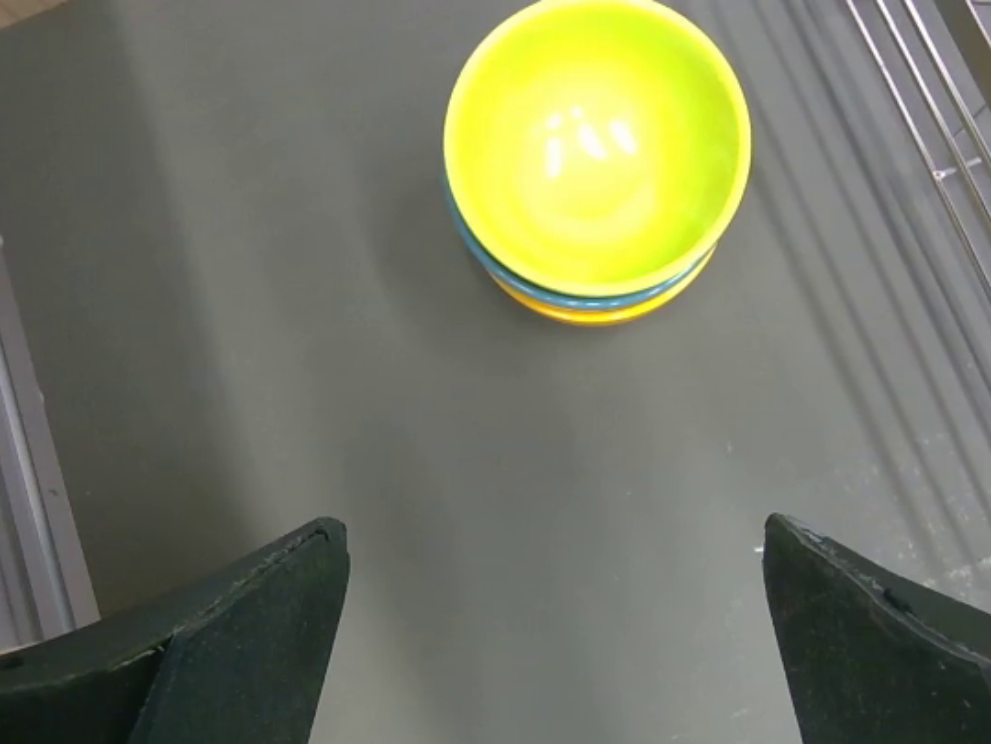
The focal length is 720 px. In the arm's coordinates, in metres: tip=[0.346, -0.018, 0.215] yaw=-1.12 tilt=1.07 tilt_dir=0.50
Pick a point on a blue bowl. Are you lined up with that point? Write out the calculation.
Blue bowl: at (593, 304)
Going straight down, the gripper lands at: (598, 562)
Error right in the image ≈ 0.003 m
Error up in the image ≈ 0.098 m
Image right, in the arm's axes = (cos(yaw), sin(yaw)) = (cos(-1.12), sin(-1.12)) = (0.436, -0.900)
Image up, in the arm's axes = (-sin(yaw), cos(yaw)) = (0.900, 0.436)
Move = error right × image right + error up × image up = 0.003 × (0.436, -0.900) + 0.098 × (0.900, 0.436) = (0.090, 0.040) m
Goal = tip + move = (0.346, -0.018) + (0.090, 0.040) = (0.436, 0.022) m
Length of the move = √(0.090² + 0.040²) = 0.098 m
Lined up (within 0.02 m)? 0.098 ≥ 0.02, so no
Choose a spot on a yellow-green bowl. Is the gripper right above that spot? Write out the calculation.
Yellow-green bowl: at (597, 127)
Going straight down, the gripper lands at: (598, 562)
Error right in the image ≈ 0.006 m
Error up in the image ≈ 0.180 m
Image right, in the arm's axes = (cos(yaw), sin(yaw)) = (cos(-1.12), sin(-1.12)) = (0.436, -0.900)
Image up, in the arm's axes = (-sin(yaw), cos(yaw)) = (0.900, 0.436)
Move = error right × image right + error up × image up = 0.006 × (0.436, -0.900) + 0.180 × (0.900, 0.436) = (0.165, 0.073) m
Goal = tip + move = (0.346, -0.018) + (0.165, 0.073) = (0.511, 0.055) m
Length of the move = √(0.165² + 0.073²) = 0.180 m
Lined up (within 0.02 m)? 0.180 ≥ 0.02, so no
